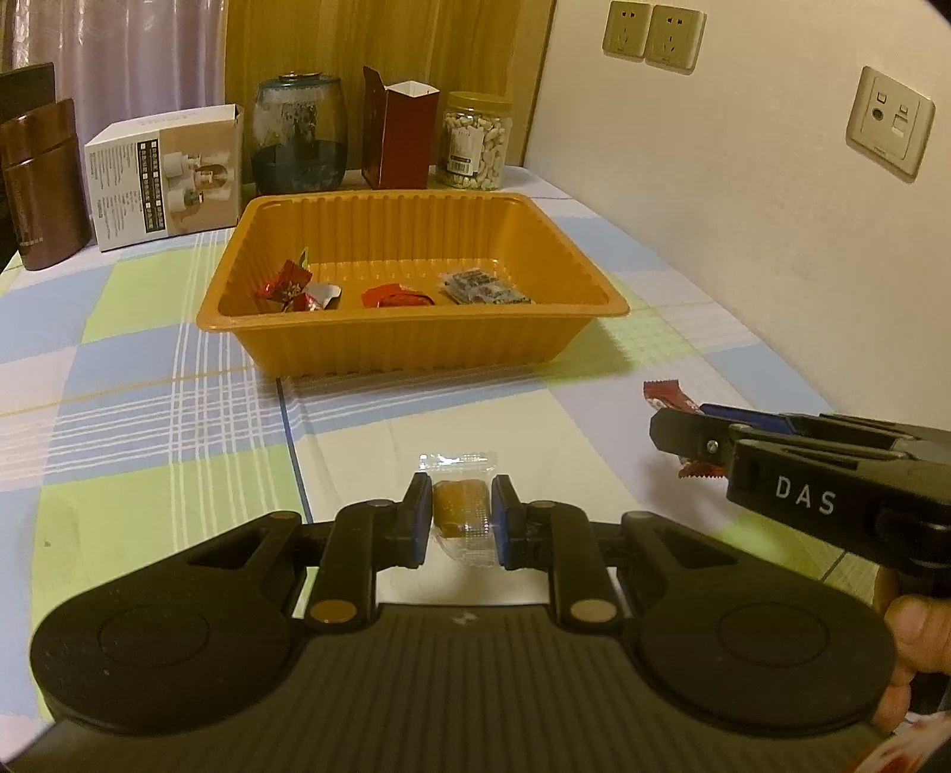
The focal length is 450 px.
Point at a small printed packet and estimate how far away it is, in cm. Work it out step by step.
Pixel: (485, 289)
Opposite edges: (443, 286), (514, 286)
Span in the image = 514 - 443 = 71 px
Physical span: about 5.9 cm
Depth = focal length * physical span / span in the image = 450 * 5.9 / 71 = 37.4 cm
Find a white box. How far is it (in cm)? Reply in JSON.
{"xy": [167, 176], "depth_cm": 37.4}
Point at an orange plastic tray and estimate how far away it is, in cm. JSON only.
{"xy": [411, 348], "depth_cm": 28.2}
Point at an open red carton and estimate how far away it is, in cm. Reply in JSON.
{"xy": [399, 137], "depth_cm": 50.2}
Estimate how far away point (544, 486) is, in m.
0.251
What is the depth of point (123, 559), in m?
0.168
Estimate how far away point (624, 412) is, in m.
0.307
